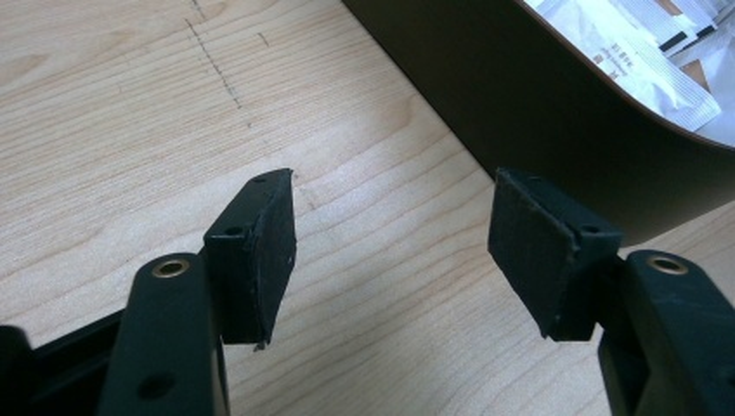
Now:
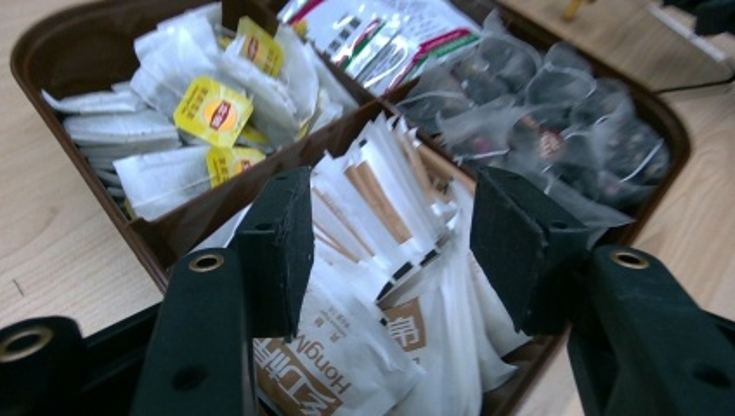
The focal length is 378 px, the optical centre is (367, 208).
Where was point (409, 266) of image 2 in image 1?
[683, 36]
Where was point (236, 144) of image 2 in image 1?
out of view
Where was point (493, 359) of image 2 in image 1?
out of view
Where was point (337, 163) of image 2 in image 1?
out of view
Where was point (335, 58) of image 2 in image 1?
out of view
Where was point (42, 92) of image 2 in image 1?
out of view
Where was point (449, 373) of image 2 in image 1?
out of view
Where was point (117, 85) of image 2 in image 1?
out of view
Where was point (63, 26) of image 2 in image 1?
out of view
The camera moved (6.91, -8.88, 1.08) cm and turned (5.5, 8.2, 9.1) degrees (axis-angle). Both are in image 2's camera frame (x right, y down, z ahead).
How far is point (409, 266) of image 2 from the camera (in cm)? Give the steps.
Same point in image 1: (683, 36)
Lens distortion: small
With the camera's turn undone = (683, 36) rotated by (-5.5, -8.2, -9.1) degrees = (567, 54)
Shift in y = 54 − 266 = -212 px
Pixels from centre = 54 − 208 = -154 px
Depth = (focal length × move down − pixels from centre × move ahead) / shift = (378 × (-8.88) − (-154) × 1.08) / (-212) = (-3356.64 − (-166.32)) / (-212) = -3190.32 / (-212) = 15.0 cm
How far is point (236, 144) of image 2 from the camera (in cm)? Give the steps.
Same point in image 1: out of view, so can't triangulate
Depth ≈ 18.5 cm
